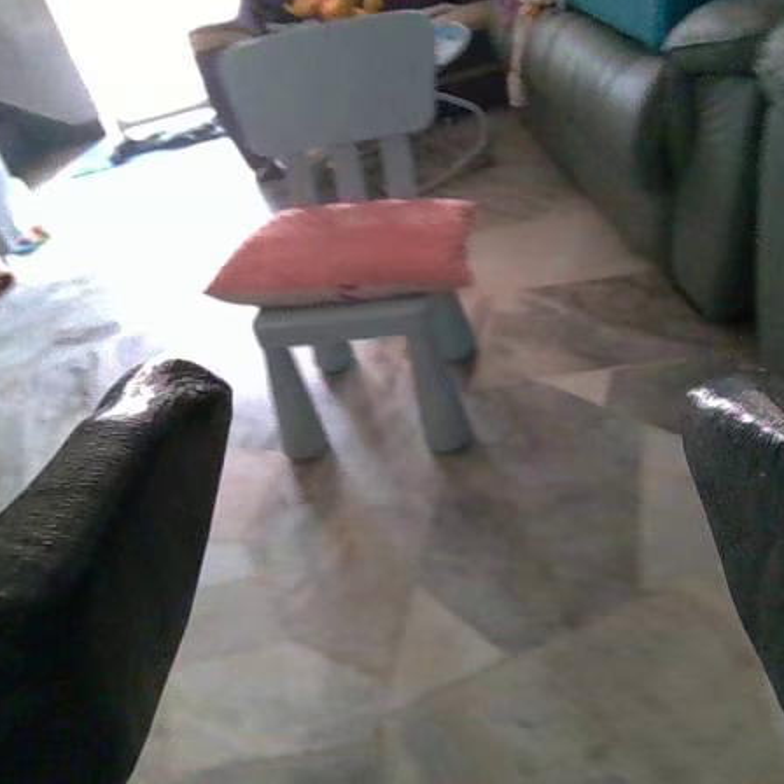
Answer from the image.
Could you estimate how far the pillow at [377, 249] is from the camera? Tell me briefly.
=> Roughly 108.3 cm.
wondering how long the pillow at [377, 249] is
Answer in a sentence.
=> I make the pillow at [377, 249] about 39.2 cm.
